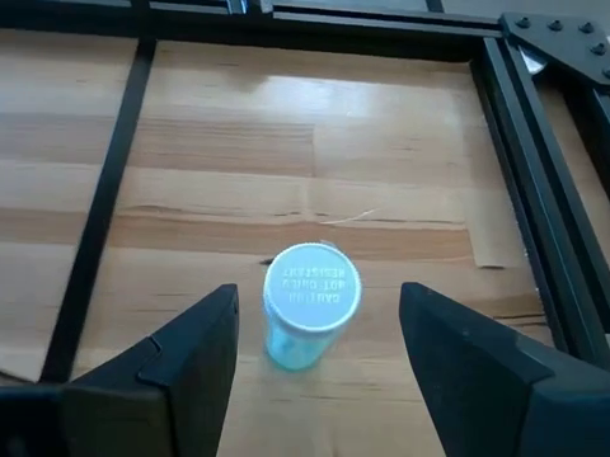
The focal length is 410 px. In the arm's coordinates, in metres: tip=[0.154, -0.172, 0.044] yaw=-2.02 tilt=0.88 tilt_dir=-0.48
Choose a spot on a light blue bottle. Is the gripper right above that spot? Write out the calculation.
Light blue bottle: at (309, 306)
Spot straight below the gripper: (327, 301)
Gap right in the picture ~ -0.005 m
Gap up in the picture ~ -0.002 m
Picture right, in the arm's axes = (cos(yaw), sin(yaw)) = (cos(-2.02), sin(-2.02)) = (-0.434, -0.901)
Picture up, in the arm's axes = (-sin(yaw), cos(yaw)) = (0.901, -0.434)
Move = gap right * picture right + gap up * picture up = -0.005 * (-0.434, -0.901) + (-0.002) * (0.901, -0.434) = (0.000, 0.005) m
New position = tip + move = (0.154, -0.172) + (0.000, 0.005) = (0.154, -0.167) m
Distance to move = sqrt(0.000**2 + 0.005**2) = 0.005 m
Lined up (within 0.02 m)? 0.005 < 0.02, so yes
